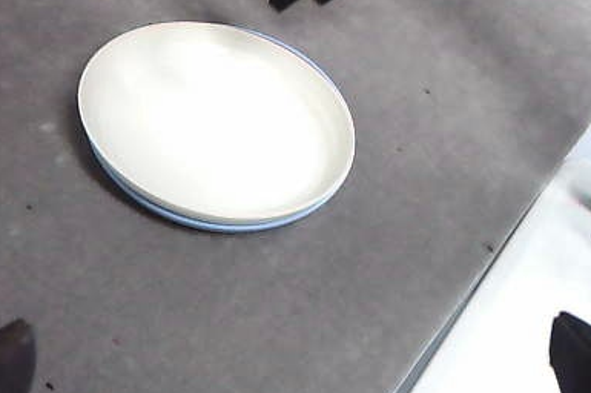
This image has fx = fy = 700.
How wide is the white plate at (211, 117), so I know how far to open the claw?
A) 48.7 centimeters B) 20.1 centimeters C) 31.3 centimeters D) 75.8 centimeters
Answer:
B)
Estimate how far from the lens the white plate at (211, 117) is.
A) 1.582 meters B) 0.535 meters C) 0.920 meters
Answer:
B)
